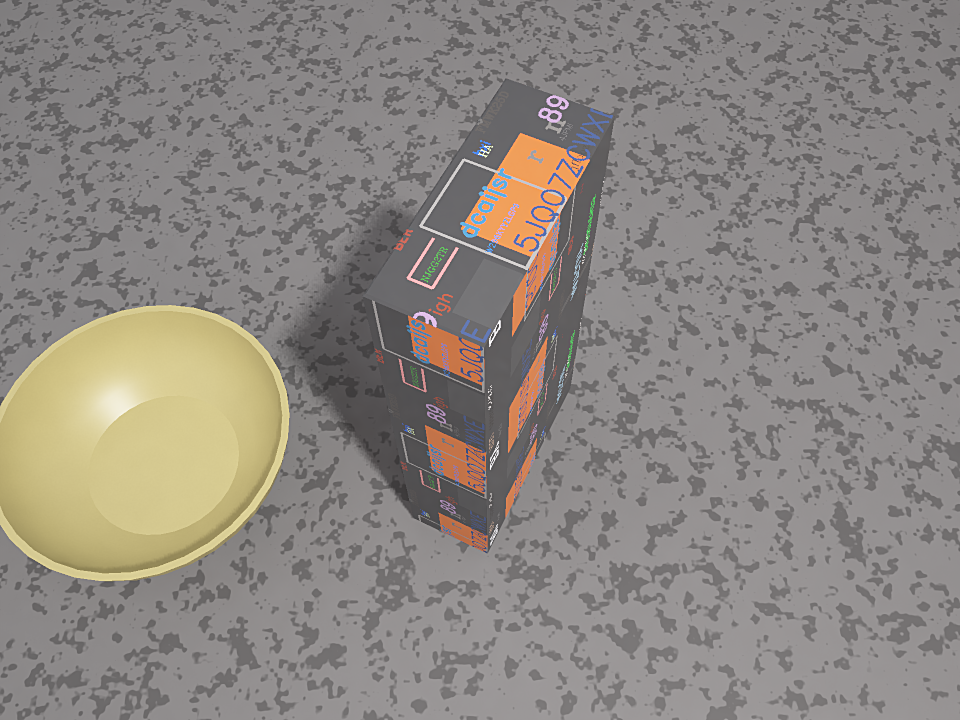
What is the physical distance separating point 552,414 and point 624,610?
89 millimetres

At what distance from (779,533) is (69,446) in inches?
12.41

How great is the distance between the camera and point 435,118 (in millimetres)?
513

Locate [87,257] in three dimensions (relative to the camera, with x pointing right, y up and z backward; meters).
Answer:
(-0.202, 0.053, -0.469)

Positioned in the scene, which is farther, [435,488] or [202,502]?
[202,502]

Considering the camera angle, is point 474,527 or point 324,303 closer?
point 474,527

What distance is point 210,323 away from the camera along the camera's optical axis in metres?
0.410

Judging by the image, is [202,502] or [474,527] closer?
[474,527]

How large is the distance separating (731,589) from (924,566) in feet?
0.273

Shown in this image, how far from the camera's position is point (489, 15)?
1.812 feet

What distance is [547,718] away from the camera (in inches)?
14.15

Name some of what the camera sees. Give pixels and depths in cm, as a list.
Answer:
- box [489, 306]: 24.0 cm

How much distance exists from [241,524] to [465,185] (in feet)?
0.585

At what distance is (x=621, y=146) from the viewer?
50.1 centimetres

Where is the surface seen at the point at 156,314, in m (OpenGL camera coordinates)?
(-0.146, 0.020, -0.411)

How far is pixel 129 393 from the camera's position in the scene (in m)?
0.423

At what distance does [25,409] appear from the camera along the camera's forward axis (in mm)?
396

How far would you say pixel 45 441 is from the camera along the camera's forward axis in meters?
0.402
